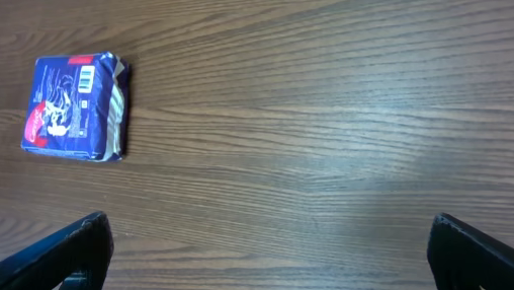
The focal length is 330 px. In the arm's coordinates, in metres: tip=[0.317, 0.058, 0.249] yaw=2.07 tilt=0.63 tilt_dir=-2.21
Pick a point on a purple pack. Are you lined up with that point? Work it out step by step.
Purple pack: at (76, 115)
Spot straight below the gripper: (343, 177)
Error right in the image ≈ -0.308 m
Error up in the image ≈ 0.070 m
Image right, in the arm's axes = (cos(yaw), sin(yaw)) = (cos(2.07), sin(2.07)) = (-0.479, 0.878)
Image up, in the arm's axes = (-sin(yaw), cos(yaw)) = (-0.878, -0.479)
Move = error right · image right + error up · image up = -0.308 · (-0.479, 0.878) + 0.070 · (-0.878, -0.479) = (0.086, -0.304) m
New position = tip + move = (0.317, 0.058) + (0.086, -0.304) = (0.403, -0.246) m
Distance to move = √(0.086² + (-0.304)²) = 0.316 m
Lined up (within 0.02 m)? 0.316 ≥ 0.02, so no
